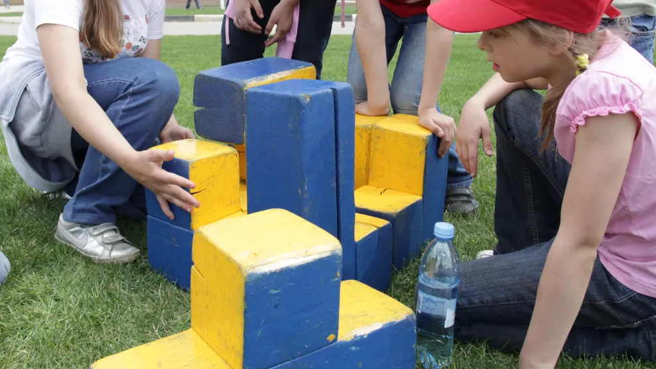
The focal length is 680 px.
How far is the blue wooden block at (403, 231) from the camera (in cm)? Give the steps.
Opposite edges: (396, 190), (396, 268)
True span ≈ 27.6 cm
Apparent span = 268 - 190 = 78 px
Depth = focal length × true span / apparent span = 680 × 27.6 / 78 = 240.6 cm
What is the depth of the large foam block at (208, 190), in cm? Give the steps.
Opposite edges: (146, 192), (242, 192)
True span ≈ 30.3 cm
Apparent span = 242 - 146 = 96 px
Depth = focal length × true span / apparent span = 680 × 30.3 / 96 = 214.6 cm
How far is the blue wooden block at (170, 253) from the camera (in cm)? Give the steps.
Opposite edges: (149, 216), (189, 289)
True span ≈ 28.3 cm
Apparent span = √((189 - 149)² + (289 - 216)²) = 83 px
Depth = focal length × true span / apparent span = 680 × 28.3 / 83 = 231.9 cm
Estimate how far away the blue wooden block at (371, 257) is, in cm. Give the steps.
Opposite edges: (373, 216), (373, 287)
True span ≈ 22.9 cm
Apparent span = 287 - 216 = 71 px
Depth = focal length × true span / apparent span = 680 × 22.9 / 71 = 219.3 cm
